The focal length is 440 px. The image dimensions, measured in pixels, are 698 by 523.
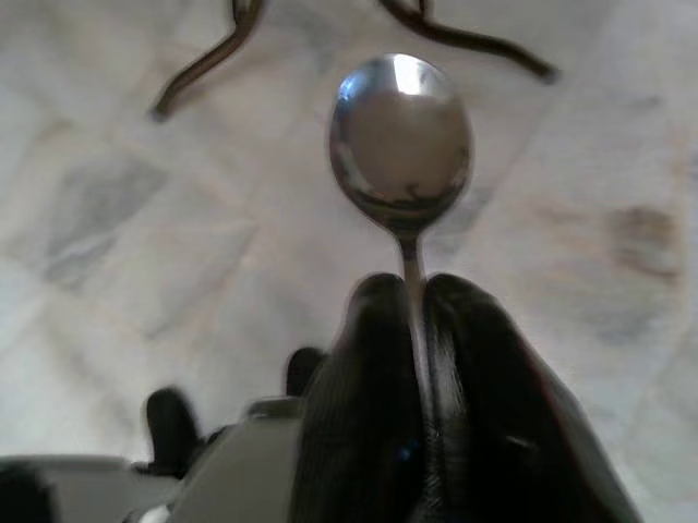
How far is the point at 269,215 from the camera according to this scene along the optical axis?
69.5cm

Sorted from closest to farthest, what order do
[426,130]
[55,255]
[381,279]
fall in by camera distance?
[381,279] < [426,130] < [55,255]

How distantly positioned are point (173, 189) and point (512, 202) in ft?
1.802

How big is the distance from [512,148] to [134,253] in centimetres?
62.8

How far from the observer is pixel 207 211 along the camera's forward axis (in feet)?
2.329

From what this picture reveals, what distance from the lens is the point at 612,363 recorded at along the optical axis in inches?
24.31

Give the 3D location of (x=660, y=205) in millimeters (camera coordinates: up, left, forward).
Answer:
(74, -466, 641)

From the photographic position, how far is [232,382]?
0.661 meters

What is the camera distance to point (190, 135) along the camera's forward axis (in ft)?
2.524

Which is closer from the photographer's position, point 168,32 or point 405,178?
point 405,178

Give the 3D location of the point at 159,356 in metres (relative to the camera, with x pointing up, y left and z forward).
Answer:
(-0.160, 0.294, 0.679)

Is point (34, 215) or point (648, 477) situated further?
point (34, 215)

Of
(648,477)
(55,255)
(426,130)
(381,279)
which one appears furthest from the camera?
(55,255)

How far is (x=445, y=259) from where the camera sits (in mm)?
658

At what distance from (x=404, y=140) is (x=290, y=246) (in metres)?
0.577

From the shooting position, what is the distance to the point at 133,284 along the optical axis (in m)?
0.701

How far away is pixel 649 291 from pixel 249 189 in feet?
2.053

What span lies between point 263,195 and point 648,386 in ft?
2.087

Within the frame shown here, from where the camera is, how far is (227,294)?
0.680 m

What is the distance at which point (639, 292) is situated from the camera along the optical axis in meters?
0.626

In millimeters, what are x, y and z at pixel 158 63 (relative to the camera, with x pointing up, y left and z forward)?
(367, 362, 830)

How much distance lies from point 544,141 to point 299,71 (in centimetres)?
43.1

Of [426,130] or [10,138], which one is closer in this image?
[426,130]
